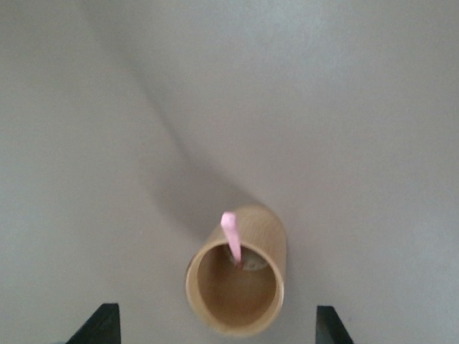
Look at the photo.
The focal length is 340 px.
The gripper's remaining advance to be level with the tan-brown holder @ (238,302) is 5 inches.
